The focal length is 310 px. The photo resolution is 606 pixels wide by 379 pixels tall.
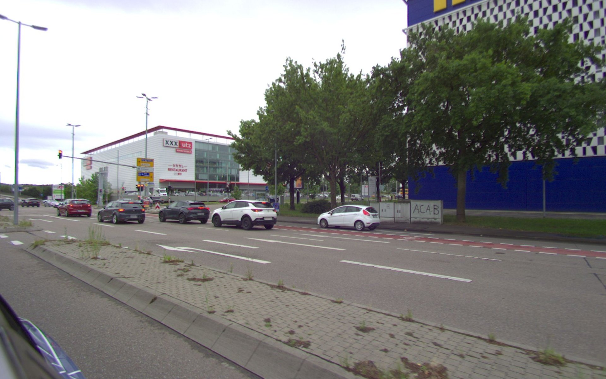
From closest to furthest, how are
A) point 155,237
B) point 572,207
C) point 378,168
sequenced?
point 155,237 < point 572,207 < point 378,168

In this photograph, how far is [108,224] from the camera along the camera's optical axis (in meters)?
20.2

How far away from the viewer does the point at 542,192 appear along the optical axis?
94.9 feet

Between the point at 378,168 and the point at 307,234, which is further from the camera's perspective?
the point at 378,168

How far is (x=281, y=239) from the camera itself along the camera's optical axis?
12717 mm

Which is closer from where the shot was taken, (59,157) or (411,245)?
(411,245)

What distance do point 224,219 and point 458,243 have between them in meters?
11.8

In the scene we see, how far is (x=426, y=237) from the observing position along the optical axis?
14.4 metres

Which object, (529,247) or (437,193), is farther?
(437,193)

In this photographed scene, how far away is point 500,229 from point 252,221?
14.3 meters

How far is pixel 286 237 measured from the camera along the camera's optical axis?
13798 millimetres

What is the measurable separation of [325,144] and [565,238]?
18388mm

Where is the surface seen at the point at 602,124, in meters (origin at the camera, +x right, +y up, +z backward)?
(13.68, 2.79, -14.18)

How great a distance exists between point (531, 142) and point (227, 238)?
21361mm

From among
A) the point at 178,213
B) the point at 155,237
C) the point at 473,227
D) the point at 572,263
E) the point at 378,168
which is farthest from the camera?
the point at 378,168

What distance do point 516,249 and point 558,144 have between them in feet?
36.0

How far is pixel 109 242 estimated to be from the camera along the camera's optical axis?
35.1 feet

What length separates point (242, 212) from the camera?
16975mm

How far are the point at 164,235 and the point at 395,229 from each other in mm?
13179

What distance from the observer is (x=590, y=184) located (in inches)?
1057

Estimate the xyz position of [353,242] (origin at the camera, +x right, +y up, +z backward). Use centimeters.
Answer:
(210, -202, -1207)

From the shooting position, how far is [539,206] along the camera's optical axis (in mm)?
29066

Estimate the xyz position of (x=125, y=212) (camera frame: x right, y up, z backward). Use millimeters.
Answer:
(-10478, -1399, -19108)
